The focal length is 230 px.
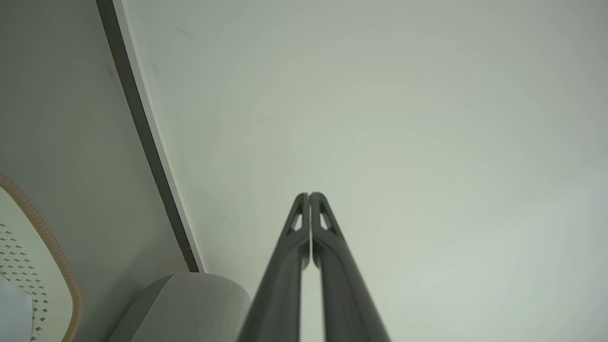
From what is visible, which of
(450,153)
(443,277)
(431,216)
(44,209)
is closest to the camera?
(44,209)

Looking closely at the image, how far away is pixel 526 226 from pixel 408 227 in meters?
0.357

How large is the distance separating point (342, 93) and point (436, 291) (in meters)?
0.873

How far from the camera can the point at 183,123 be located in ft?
2.016

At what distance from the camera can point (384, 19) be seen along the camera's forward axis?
1.500 ft

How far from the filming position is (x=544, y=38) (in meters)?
0.435

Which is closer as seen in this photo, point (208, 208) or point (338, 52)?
point (338, 52)

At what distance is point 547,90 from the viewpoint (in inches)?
19.07

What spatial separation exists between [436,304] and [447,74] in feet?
3.047

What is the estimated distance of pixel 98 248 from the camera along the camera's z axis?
0.506 m

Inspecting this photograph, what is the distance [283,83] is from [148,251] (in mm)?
620

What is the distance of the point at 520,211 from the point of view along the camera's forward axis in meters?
0.654

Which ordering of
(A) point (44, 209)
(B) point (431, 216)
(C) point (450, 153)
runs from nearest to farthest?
(A) point (44, 209)
(C) point (450, 153)
(B) point (431, 216)

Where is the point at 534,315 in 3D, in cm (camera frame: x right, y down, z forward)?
(101.3, 65.5, 93.1)

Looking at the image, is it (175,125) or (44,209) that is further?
(175,125)

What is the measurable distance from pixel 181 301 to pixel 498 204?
0.895 meters

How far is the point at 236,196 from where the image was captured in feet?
2.411

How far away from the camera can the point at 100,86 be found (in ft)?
1.626

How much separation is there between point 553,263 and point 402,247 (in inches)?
21.39

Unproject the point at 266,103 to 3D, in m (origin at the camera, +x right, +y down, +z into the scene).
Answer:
(-0.086, -0.149, 0.570)

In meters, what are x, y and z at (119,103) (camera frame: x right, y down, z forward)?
(-0.436, -0.147, 0.548)

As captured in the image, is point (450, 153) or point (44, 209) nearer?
point (44, 209)

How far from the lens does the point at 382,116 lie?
56.0 centimetres
